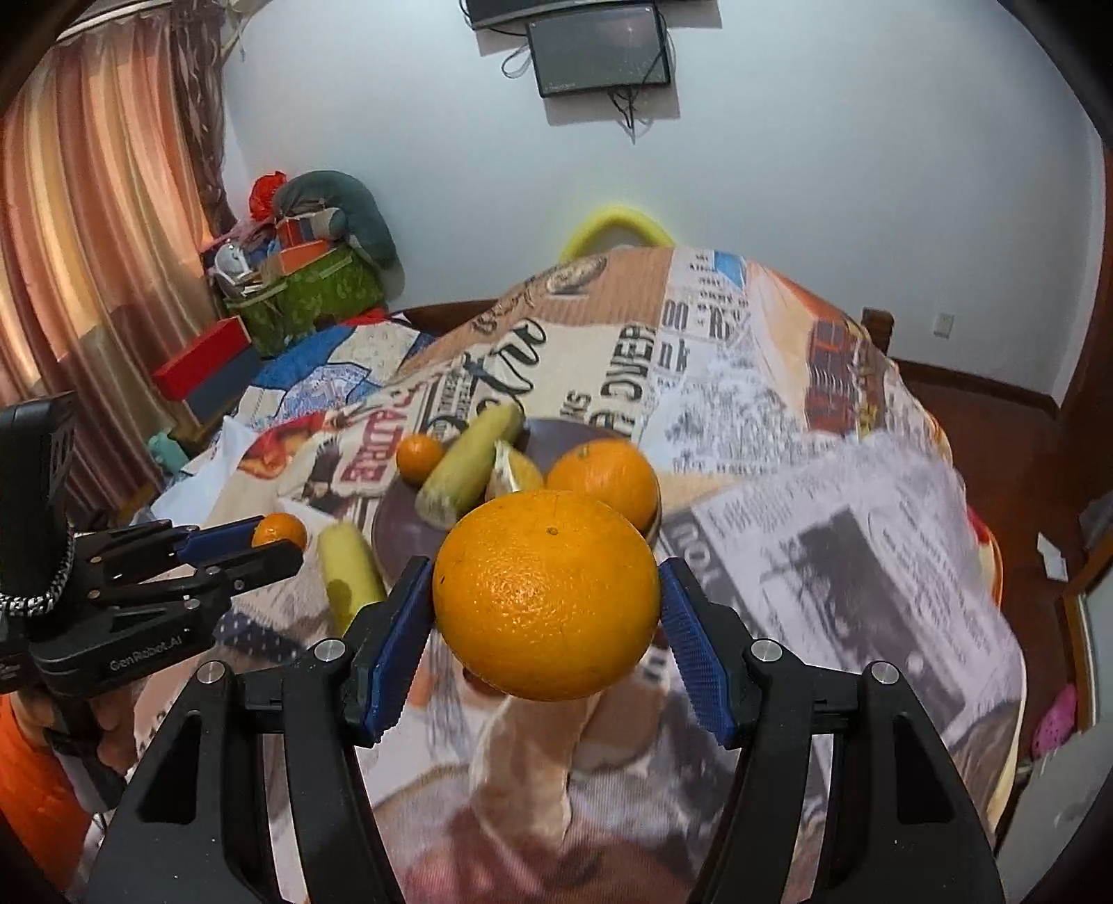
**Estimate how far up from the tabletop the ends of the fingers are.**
The tips are 0.104 m up.

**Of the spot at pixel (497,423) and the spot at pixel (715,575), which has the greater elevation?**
It's the spot at pixel (497,423).

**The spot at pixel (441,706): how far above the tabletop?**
It's 0.000 m up.

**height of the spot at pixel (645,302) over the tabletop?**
It's 0.036 m up.

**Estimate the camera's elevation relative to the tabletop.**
It's 0.213 m up.

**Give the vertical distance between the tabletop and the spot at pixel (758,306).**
Its height is 0.024 m.

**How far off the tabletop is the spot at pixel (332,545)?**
Its height is 0.028 m.

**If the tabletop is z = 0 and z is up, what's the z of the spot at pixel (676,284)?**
Its height is 0.042 m.

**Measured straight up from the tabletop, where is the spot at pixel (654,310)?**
Its height is 0.029 m.

